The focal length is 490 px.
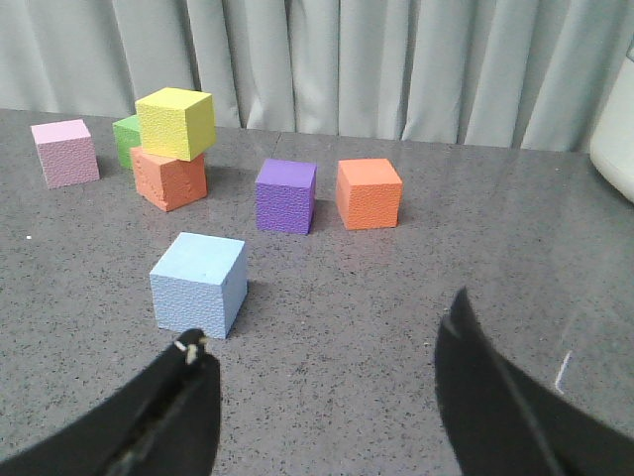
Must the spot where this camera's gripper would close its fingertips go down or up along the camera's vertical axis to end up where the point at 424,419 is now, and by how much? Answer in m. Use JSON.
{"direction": "down", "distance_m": 0.108}

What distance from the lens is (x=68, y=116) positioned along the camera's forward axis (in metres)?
0.808

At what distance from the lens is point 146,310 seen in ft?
1.426

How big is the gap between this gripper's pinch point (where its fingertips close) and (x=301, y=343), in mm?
302

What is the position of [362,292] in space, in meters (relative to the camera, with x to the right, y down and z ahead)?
(0.047, 0.063, 0.471)

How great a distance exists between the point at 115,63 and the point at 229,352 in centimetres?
56.5

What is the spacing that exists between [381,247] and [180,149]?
24.8 cm

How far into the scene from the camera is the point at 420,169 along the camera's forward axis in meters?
0.703

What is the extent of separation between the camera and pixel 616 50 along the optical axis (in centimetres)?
69.3

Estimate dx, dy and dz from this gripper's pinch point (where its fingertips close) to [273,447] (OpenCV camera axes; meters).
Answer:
(-0.030, 0.117, 0.215)

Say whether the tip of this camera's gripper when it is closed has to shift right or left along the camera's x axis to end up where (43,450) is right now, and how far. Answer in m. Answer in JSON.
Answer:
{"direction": "left", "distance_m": 0.041}

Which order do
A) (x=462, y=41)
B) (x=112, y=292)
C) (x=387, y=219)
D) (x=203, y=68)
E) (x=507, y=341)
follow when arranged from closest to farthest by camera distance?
(x=507, y=341)
(x=112, y=292)
(x=387, y=219)
(x=462, y=41)
(x=203, y=68)

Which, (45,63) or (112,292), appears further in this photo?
(45,63)

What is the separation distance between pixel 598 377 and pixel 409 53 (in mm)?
506

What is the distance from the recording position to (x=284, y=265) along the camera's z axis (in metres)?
0.499

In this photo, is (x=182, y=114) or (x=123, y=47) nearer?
(x=182, y=114)

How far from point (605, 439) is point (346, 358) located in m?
0.341

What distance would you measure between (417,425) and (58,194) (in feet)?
1.599

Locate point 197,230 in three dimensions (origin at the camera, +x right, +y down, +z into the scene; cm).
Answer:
(-13.0, 0.5, 54.4)

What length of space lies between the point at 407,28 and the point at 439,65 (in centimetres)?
7.2

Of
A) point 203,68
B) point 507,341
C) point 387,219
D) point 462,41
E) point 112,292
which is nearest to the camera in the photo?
point 507,341

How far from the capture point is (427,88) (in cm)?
73.5

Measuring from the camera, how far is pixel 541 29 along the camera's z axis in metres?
0.693

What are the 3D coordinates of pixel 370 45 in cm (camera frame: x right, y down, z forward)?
(8.3, -26.4, 71.3)

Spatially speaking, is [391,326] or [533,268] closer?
[391,326]

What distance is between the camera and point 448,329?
10.7cm

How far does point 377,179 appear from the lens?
0.539 metres
